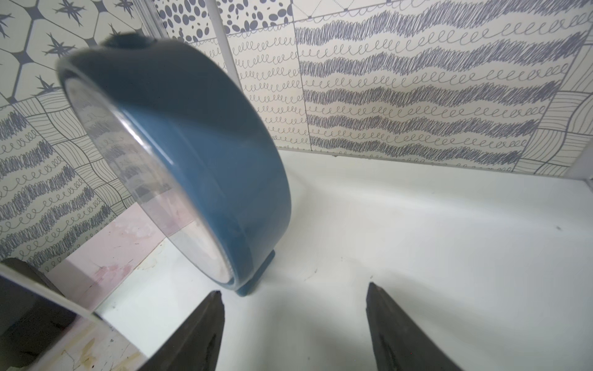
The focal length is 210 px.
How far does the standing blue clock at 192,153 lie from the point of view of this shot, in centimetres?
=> 6.8 cm.
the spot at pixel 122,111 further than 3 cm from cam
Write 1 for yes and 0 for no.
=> 1
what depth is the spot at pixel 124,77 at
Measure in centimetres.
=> 6.7 cm.
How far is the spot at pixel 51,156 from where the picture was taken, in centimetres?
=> 42.0 cm.
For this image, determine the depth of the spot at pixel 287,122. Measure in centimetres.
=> 55.2 cm.
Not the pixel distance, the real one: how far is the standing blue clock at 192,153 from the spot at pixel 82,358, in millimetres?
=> 393 mm.
